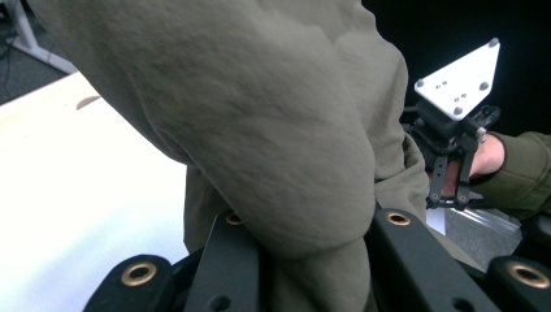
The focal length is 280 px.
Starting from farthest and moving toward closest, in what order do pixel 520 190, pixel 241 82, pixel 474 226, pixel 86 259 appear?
pixel 474 226 → pixel 520 190 → pixel 86 259 → pixel 241 82

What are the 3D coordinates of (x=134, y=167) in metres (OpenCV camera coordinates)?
(-0.167, 0.013, 0.332)

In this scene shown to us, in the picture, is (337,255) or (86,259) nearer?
(337,255)

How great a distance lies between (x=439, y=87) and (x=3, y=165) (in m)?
0.446

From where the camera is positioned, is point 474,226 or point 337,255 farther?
point 474,226

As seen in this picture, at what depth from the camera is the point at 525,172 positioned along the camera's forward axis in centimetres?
31.6

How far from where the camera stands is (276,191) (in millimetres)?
60

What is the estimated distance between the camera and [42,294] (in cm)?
23.1

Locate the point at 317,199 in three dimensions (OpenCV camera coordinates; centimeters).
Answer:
(0.9, 0.9, 6.1)

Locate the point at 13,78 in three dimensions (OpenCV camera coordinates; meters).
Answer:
(-1.230, -0.364, 1.316)

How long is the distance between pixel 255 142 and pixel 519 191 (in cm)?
39.5

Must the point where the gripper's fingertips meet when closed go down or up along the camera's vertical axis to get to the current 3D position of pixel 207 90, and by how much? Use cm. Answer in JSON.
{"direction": "up", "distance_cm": 2.1}

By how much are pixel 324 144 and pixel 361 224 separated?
21 millimetres

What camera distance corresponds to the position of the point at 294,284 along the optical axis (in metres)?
0.067

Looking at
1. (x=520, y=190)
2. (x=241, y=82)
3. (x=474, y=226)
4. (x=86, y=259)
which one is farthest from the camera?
(x=474, y=226)

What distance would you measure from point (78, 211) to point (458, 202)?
1.195ft

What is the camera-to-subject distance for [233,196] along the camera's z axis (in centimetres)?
6.4

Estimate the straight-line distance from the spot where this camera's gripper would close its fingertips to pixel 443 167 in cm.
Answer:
21.9

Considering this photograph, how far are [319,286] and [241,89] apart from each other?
46 mm

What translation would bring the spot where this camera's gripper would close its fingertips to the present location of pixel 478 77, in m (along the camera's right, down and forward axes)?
(0.169, -0.077, 0.133)

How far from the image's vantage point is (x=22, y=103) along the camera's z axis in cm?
38.5

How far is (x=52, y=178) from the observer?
0.299 metres

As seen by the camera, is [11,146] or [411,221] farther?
[11,146]

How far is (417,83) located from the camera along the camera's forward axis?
0.862 ft

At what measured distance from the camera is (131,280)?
0.189ft

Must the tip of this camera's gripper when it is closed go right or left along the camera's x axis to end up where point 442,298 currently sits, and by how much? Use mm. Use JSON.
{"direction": "right", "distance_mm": 20}

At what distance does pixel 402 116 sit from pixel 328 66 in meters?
0.284
